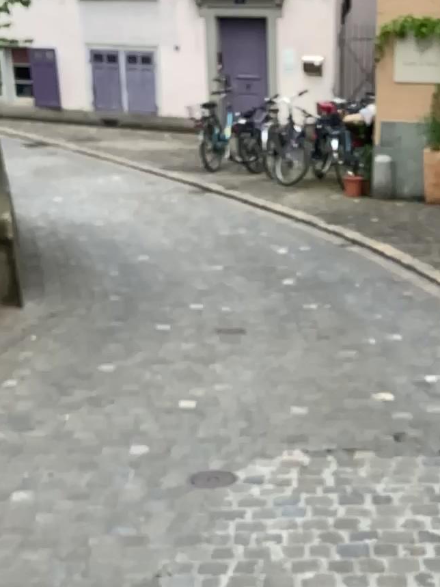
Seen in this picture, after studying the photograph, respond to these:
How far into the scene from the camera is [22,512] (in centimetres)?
374

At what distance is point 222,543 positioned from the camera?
3.44 meters

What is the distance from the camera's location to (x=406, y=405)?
4.85 m

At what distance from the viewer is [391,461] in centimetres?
411

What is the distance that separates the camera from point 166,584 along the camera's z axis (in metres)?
3.17
